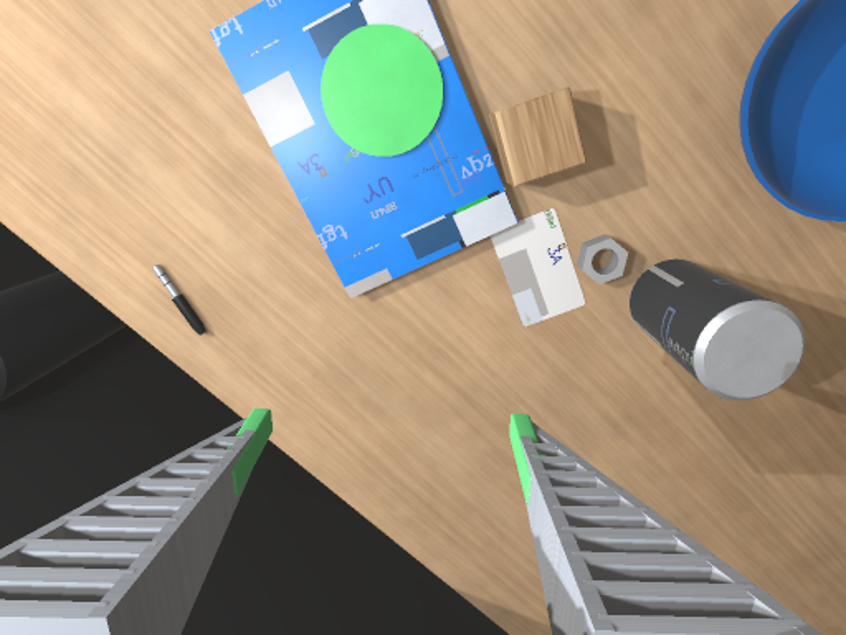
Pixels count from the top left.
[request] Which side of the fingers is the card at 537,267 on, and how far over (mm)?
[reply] 96 millimeters to the right or so.
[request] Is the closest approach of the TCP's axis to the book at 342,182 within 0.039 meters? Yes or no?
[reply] No
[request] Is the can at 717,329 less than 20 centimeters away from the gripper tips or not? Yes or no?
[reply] No
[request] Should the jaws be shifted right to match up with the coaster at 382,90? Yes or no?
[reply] No
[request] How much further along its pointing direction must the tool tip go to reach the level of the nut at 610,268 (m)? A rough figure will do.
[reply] 0.29 meters in the pointing direction.
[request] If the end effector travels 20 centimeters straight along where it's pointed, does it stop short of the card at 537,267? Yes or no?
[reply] Yes
